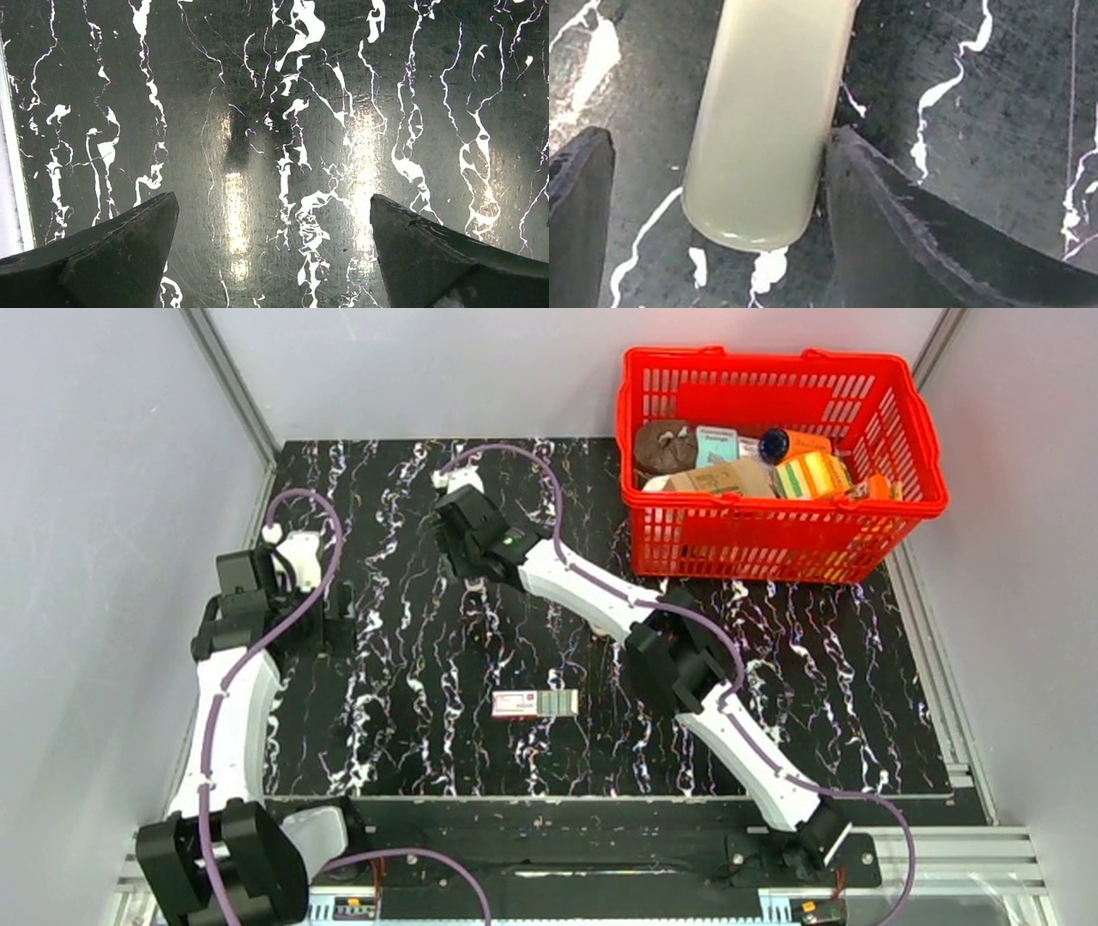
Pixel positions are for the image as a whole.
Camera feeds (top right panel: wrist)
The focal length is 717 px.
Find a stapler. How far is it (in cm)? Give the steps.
Position in the image: (792, 4)
Endpoints: (723, 3), (850, 31)
Apparent size = √((850 - 723)² + (31 - 3)²) = 130 px
True size ≈ 2.8 cm
Depth = focal length · true size / apparent size = 717 · 2.8 / 130 = 15.4 cm
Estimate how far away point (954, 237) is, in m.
0.088
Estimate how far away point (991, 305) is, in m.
0.060
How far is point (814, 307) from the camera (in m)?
0.198
